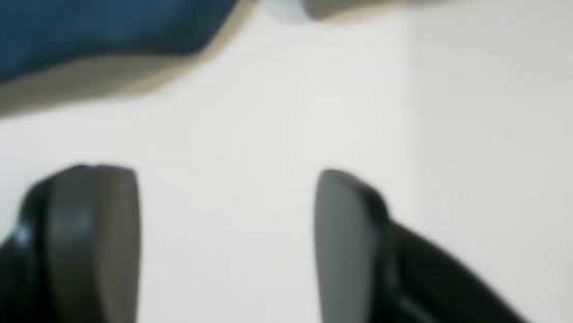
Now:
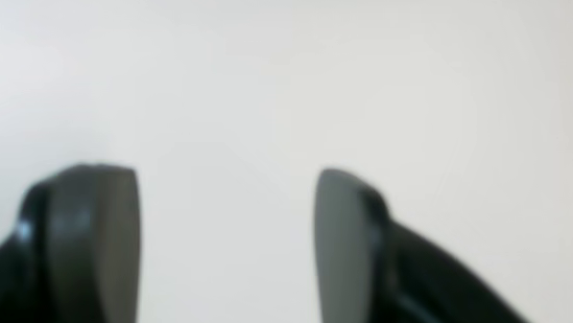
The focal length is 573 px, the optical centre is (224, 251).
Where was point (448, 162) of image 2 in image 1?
[225, 201]
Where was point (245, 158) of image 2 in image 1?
hidden
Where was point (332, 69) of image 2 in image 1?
[100, 135]
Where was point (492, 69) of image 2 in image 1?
[256, 107]
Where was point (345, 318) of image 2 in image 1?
on the gripper
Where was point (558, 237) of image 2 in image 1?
hidden
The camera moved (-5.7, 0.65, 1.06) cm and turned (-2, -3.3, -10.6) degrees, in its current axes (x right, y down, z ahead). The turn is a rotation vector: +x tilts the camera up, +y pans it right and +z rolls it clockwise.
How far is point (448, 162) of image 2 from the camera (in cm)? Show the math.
In image 1: (225, 201)
Lens distortion: small
With the camera's turn undone = (225, 201) rotated by (2, 3.3, 10.6) degrees = (269, 185)
Shift in x = 269 - 448 = -179 px
Pixels from centre = 269 - 224 = 45 px
Depth = (focal length · move right - pixels from centre · move ahead) / shift = (573 · (-5.7) - 45 · 1.06) / (-179) = (-3266.1 - 47.7) / (-179) = -3313.8 / (-179) = 18.5 cm
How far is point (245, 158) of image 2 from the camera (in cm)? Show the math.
In image 1: hidden, so can't triangulate
Depth ≈ 17.5 cm
